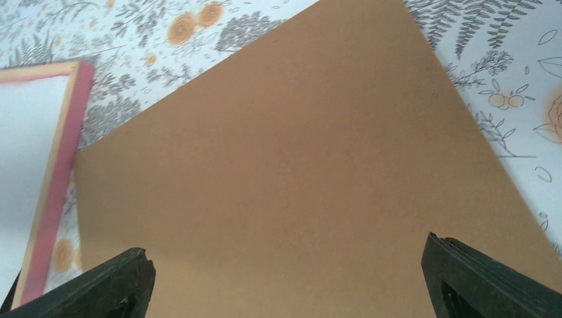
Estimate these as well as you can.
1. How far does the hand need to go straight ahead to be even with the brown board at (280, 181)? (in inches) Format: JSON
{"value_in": 5.4}
